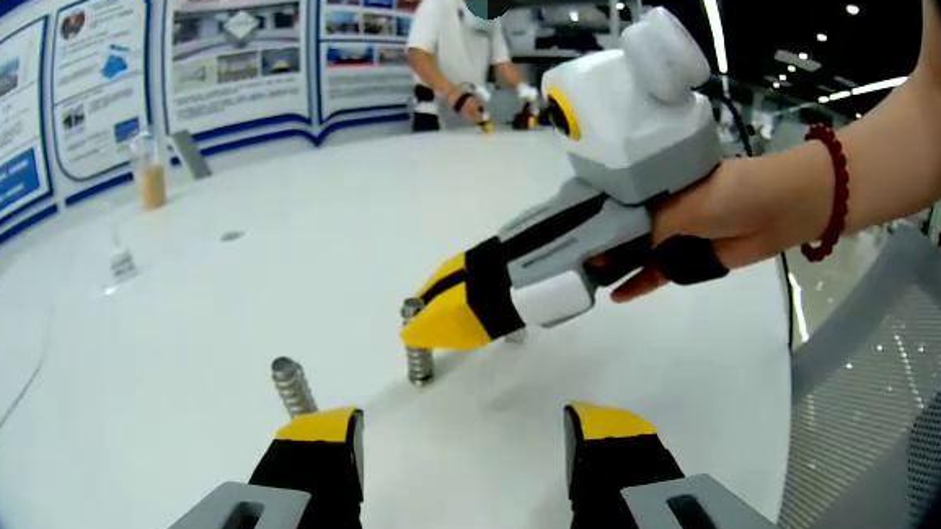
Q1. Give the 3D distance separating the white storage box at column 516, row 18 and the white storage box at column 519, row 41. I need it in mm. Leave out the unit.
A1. 316

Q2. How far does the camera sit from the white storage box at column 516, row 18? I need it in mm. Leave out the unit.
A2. 2410

